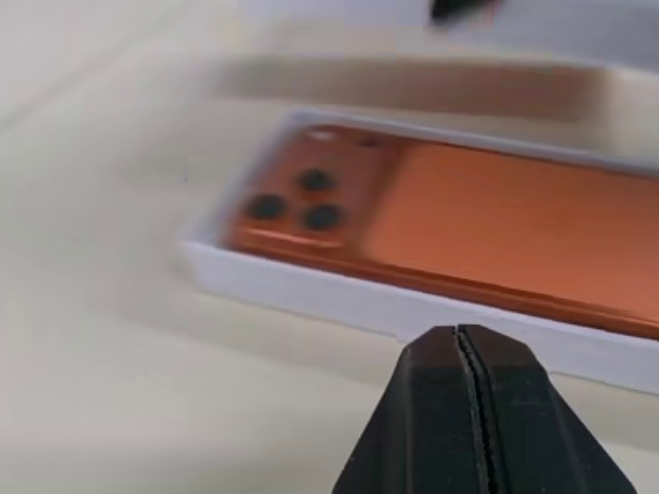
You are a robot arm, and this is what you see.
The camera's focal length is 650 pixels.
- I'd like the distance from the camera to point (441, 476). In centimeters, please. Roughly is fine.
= 6
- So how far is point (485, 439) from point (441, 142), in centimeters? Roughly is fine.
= 18
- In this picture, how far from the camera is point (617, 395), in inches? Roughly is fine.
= 7
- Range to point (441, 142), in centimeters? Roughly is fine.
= 23
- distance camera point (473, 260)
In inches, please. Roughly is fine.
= 7
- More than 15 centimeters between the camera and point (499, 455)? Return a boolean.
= False
